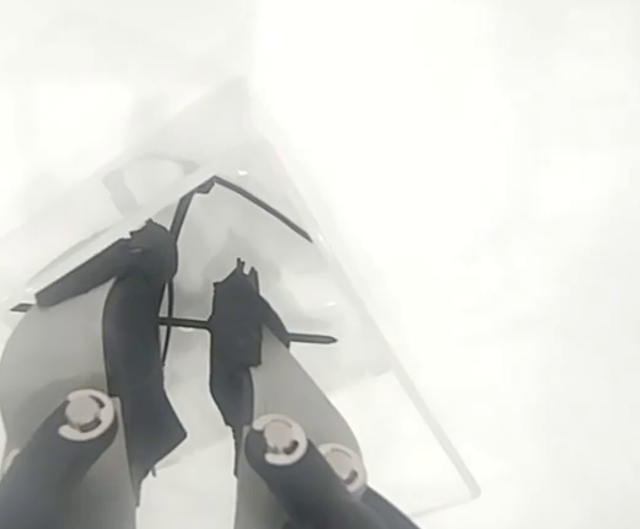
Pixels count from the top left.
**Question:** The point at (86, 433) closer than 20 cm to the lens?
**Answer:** Yes.

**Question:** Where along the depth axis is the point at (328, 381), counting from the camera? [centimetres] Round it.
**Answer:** About 16 cm.

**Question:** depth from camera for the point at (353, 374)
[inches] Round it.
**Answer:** About 6 in.

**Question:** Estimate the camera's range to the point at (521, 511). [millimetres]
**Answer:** About 203 mm.

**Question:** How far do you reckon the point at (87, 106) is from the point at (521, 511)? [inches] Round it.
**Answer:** About 7 in.

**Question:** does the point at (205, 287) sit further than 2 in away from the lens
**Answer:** Yes.

